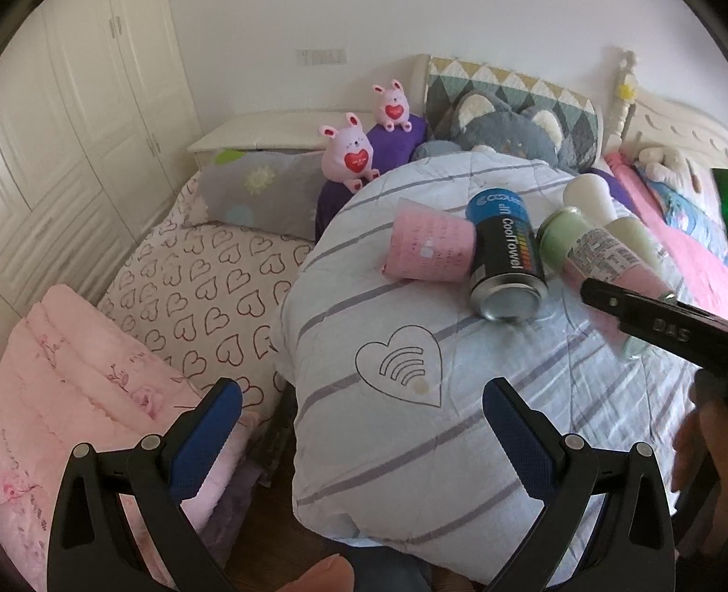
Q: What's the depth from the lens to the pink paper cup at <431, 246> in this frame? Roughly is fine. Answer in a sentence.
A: The depth of the pink paper cup at <431, 246> is 21 centimetres.
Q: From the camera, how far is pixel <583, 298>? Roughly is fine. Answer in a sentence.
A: From the viewpoint of this photo, pixel <583, 298> is 16 centimetres away.
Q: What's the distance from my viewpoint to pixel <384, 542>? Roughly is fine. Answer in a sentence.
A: The distance between the lens and pixel <384, 542> is 16 centimetres.
